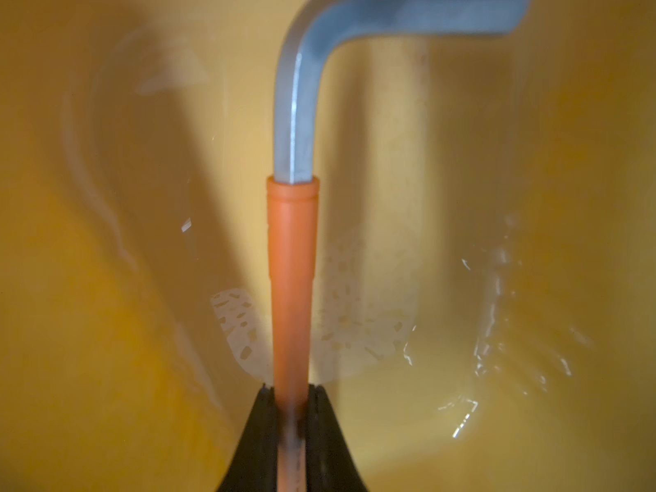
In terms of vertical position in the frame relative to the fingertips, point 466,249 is further up.
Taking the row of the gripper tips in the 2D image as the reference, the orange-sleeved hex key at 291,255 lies above it.
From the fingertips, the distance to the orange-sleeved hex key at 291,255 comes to 6 cm.
